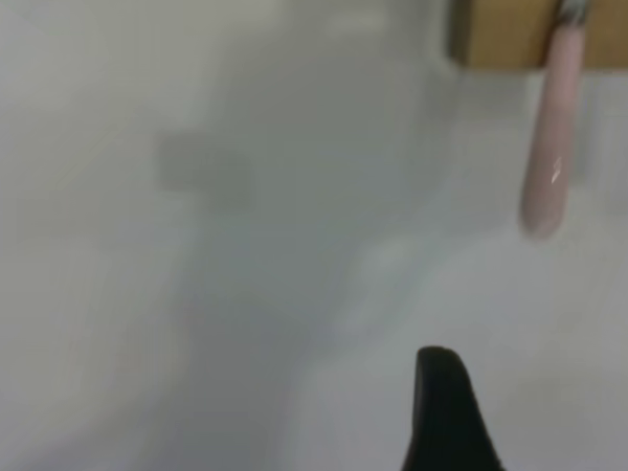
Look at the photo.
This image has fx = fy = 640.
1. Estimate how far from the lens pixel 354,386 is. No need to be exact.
Around 12 inches.
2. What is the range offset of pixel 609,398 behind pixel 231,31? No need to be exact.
About 2 inches further away.
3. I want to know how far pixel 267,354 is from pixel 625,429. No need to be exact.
About 7 inches.
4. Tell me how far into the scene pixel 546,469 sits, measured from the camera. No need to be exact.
Depth: 12 inches.
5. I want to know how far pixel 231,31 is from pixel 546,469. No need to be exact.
Around 10 inches, point to point.
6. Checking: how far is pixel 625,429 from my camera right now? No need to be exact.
Roughly 12 inches from the viewpoint.
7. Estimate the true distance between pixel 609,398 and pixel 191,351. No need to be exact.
I'd say 8 inches.
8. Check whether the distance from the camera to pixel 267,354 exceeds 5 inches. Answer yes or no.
yes
